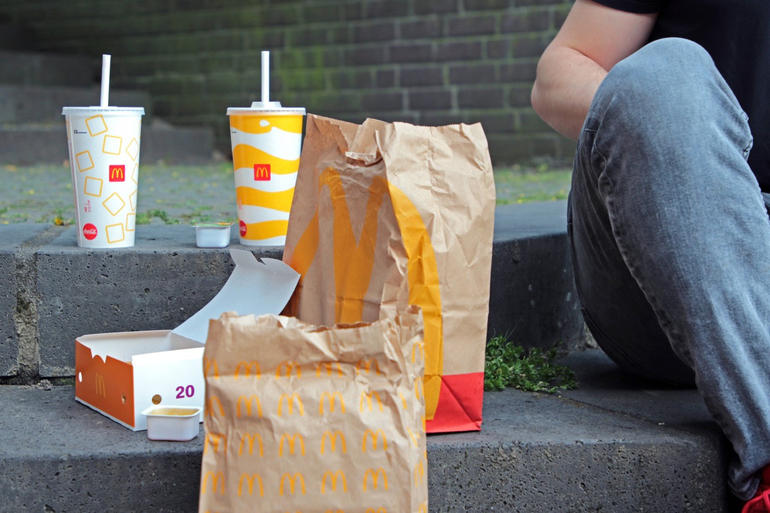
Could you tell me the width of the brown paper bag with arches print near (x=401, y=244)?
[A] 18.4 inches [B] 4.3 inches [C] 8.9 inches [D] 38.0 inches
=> C
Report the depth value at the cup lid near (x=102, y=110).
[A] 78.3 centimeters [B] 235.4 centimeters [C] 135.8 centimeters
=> C
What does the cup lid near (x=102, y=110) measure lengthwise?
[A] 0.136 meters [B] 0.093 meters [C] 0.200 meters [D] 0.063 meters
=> B
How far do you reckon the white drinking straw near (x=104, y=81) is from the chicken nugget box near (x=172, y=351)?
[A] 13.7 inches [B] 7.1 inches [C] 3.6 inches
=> A
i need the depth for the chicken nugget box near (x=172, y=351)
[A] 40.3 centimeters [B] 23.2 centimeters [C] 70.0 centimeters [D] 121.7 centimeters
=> D
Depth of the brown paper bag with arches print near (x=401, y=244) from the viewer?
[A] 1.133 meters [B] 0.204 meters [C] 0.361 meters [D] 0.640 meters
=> A
